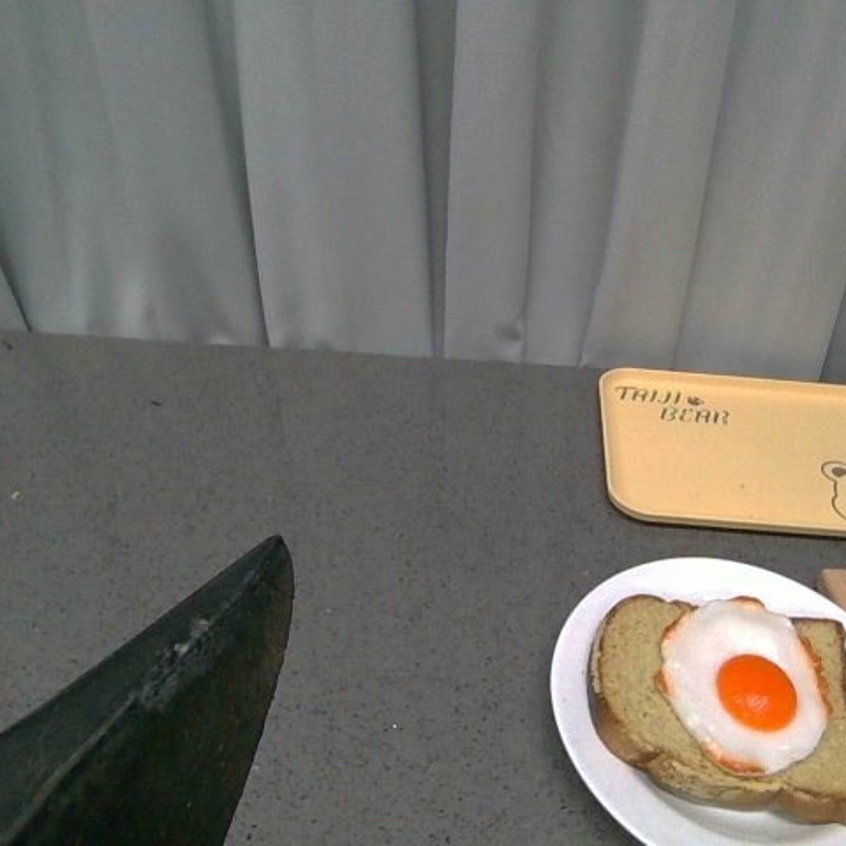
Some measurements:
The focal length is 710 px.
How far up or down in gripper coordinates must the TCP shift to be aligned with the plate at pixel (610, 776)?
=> 24.9 centimeters down
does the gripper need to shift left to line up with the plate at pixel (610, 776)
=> No
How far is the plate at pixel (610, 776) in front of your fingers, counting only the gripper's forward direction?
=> ~13.3 centimeters
